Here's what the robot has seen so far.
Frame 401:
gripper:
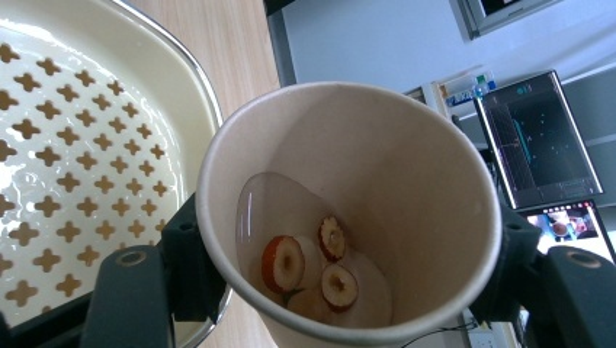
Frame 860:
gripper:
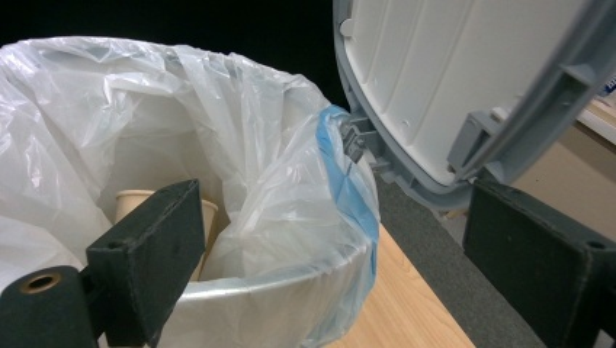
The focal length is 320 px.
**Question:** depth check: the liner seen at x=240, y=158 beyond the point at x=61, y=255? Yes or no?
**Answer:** Yes.

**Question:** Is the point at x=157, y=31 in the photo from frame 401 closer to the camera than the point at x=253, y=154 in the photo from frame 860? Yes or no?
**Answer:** Yes.

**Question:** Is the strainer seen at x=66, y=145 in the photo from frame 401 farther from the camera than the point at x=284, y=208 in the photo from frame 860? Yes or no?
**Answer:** No.

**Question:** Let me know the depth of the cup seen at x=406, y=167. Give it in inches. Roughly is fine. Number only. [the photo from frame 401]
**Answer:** 4

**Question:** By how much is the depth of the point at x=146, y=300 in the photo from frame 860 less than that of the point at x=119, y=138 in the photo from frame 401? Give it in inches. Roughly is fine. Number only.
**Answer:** 3

